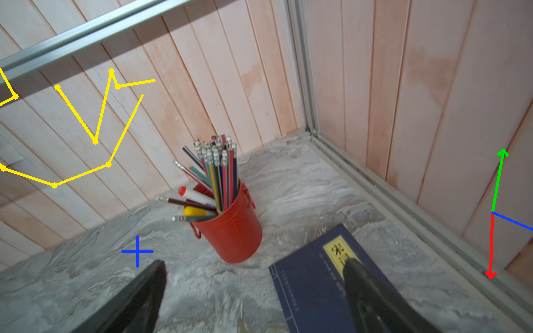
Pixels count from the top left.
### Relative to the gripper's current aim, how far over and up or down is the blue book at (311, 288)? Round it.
Shift 0.07m right and 0.16m down.

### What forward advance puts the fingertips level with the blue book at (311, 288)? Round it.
0.09m from the fingertips.

